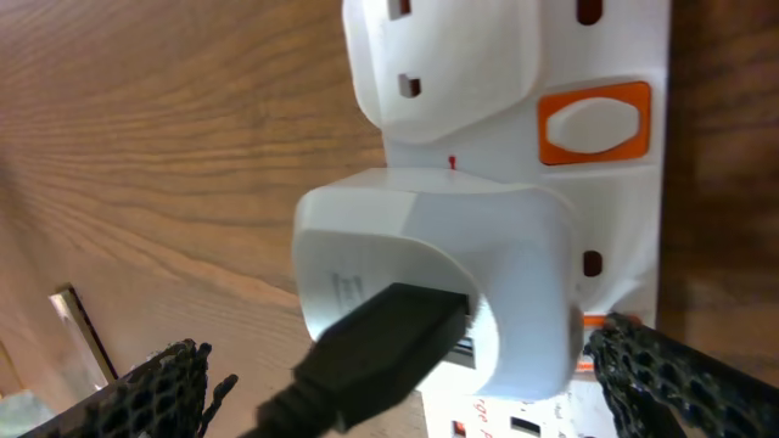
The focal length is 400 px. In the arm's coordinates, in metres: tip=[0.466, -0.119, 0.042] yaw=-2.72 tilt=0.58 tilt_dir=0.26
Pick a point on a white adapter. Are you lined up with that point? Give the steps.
White adapter: pixel (509, 86)
Spot straight below the gripper: (474, 271)
Error right in the image ≈ 0.015 m
Error up in the image ≈ 0.063 m
Image right, in the arm's axes = (cos(yaw), sin(yaw)) = (cos(-2.72), sin(-2.72)) = (-0.912, -0.409)
Image up, in the arm's axes = (-sin(yaw), cos(yaw)) = (0.409, -0.912)
Move = error right × image right + error up × image up = 0.015 × (-0.912, -0.409) + 0.063 × (0.409, -0.912) = (0.012, -0.064) m
New position = tip + move = (0.466, -0.119) + (0.012, -0.064) = (0.478, -0.183) m
Length of the move = √(0.012² + (-0.064)²) = 0.065 m
Lined up (within 0.02 m)? 0.065 ≥ 0.02, so no
